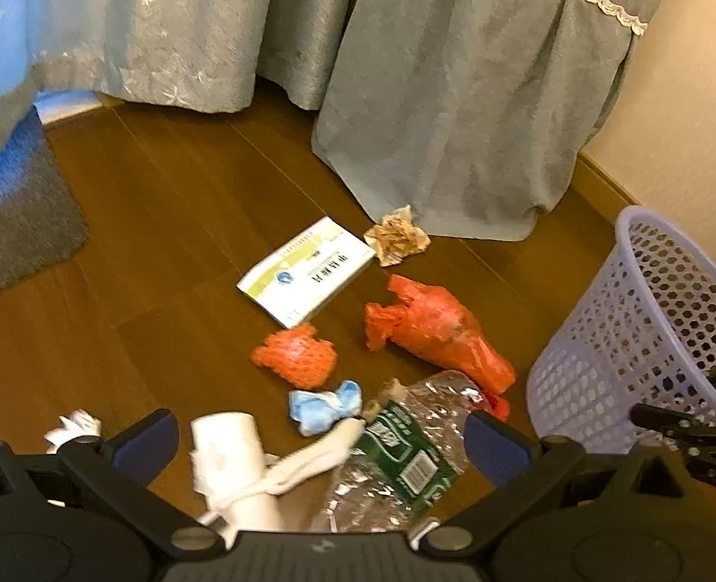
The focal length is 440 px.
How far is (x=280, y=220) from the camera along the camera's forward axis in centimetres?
50.8

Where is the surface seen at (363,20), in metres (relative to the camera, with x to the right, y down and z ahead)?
(0.012, -0.325, 0.458)

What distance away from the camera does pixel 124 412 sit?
1.038ft

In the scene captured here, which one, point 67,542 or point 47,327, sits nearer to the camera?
point 67,542

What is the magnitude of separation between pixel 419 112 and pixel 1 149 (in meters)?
0.573

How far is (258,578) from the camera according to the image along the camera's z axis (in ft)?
0.163

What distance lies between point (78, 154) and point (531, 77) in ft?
1.905

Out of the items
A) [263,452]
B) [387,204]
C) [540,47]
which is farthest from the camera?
[387,204]

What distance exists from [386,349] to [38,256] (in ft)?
1.245

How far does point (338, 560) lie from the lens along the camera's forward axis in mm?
55

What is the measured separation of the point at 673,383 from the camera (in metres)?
0.253

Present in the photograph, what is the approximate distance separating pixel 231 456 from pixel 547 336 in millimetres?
405

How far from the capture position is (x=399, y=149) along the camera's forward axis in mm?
528

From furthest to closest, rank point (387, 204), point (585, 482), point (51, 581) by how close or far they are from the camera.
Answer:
point (387, 204)
point (585, 482)
point (51, 581)

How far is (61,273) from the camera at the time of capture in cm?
37.5

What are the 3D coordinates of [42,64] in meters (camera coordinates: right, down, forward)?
(-0.455, -0.343, 0.461)

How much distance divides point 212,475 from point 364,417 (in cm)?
13.8

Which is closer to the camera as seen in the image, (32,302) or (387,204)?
(32,302)

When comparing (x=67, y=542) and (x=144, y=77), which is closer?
(x=67, y=542)

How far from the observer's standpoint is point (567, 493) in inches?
3.12

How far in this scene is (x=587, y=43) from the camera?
39.7 centimetres

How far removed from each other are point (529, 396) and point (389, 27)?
0.438 metres

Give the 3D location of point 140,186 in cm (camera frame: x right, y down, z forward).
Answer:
(-26.2, -13.0, 48.0)
